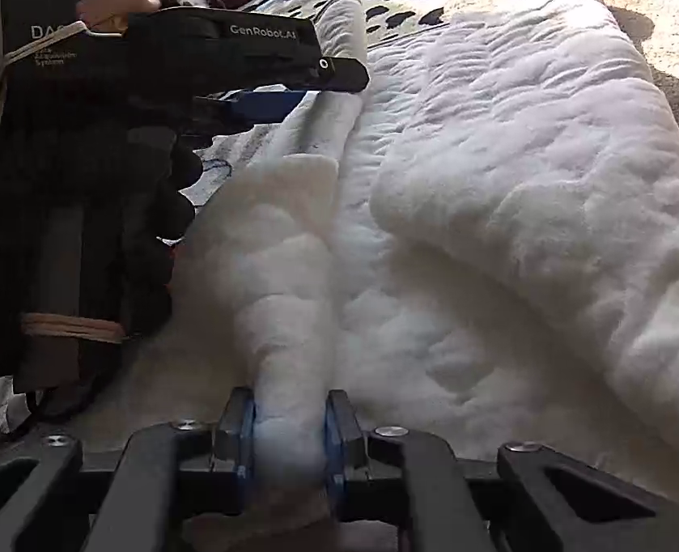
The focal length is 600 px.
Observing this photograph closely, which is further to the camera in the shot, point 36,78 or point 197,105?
point 197,105

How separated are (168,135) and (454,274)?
0.412ft

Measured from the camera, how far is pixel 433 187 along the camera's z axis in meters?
0.183

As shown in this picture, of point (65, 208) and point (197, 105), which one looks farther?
point (197, 105)

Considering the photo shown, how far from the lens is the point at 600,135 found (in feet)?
0.509

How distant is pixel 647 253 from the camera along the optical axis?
125 millimetres

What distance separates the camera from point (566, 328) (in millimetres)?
137

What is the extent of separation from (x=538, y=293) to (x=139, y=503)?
10.9cm

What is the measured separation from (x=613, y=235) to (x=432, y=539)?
95mm

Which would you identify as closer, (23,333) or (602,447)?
(602,447)

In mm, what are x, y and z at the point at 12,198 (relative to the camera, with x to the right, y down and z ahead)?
(-113, -27, 186)

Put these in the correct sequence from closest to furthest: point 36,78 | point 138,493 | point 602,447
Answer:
point 138,493 < point 602,447 < point 36,78

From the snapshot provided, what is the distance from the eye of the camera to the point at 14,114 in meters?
0.189

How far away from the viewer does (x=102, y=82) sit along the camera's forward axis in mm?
200

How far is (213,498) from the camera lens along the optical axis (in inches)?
3.57

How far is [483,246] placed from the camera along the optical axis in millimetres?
163

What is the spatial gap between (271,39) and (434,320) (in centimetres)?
13.5

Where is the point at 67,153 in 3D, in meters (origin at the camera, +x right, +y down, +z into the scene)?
(-0.097, -0.044, 0.197)

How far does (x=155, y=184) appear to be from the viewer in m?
0.220

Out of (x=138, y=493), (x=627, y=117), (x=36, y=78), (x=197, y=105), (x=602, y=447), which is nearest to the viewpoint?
(x=138, y=493)

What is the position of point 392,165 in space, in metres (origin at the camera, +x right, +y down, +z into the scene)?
(0.019, -0.039, 0.212)

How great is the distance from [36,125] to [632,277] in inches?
7.76

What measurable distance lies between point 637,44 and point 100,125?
10.13 inches
